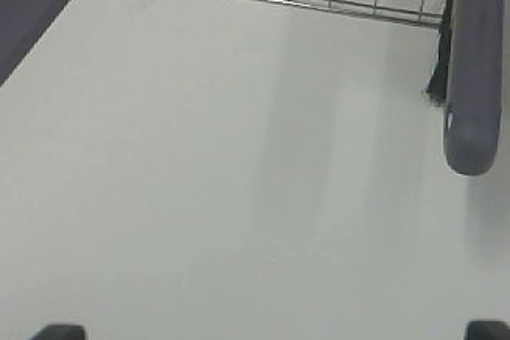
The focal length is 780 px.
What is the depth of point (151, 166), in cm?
51.8
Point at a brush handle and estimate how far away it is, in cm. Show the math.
Position in the image: (473, 117)
Edge pixels: (455, 3), (503, 5)
Span in the image = √((503 − 455)² + (5 − 3)²) = 48 px
Actual span ≈ 2.7 cm
Distance = focal length × actual span ÷ span in the image = 780 × 2.7 ÷ 48 = 43.9 cm
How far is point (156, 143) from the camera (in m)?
0.53
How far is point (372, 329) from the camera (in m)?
0.43
